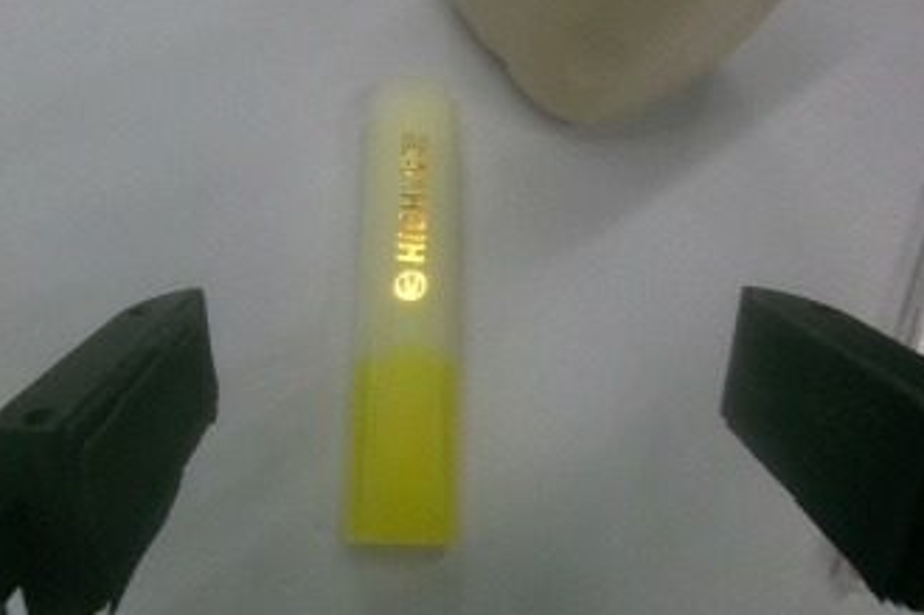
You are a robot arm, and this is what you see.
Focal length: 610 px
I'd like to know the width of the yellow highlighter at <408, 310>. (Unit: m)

It's about 0.023m across.

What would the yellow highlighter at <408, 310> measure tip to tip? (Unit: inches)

4.6in end to end.

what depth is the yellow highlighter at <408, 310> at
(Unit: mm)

The camera is 144mm from the yellow highlighter at <408, 310>.

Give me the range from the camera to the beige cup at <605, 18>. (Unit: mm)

142mm from the camera.

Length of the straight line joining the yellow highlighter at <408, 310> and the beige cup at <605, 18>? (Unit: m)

Roughly 0.083m in a straight line.

